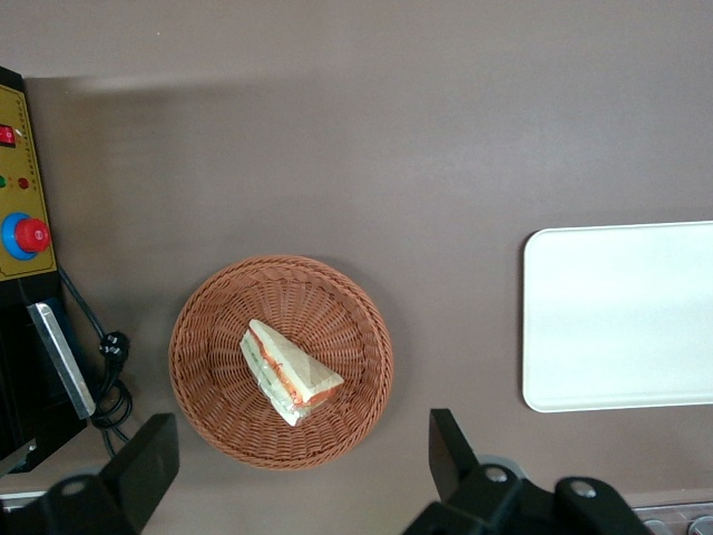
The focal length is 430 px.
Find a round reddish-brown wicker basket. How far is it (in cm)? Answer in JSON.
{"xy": [212, 324], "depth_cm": 59.4}
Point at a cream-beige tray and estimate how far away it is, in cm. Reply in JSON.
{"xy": [618, 317], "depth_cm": 60.8}
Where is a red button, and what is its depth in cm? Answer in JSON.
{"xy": [22, 222], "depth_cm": 53.4}
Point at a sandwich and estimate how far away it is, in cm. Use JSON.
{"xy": [289, 373], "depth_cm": 51.4}
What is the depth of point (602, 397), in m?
0.624
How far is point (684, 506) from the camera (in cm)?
64.8
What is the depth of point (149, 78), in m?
0.566
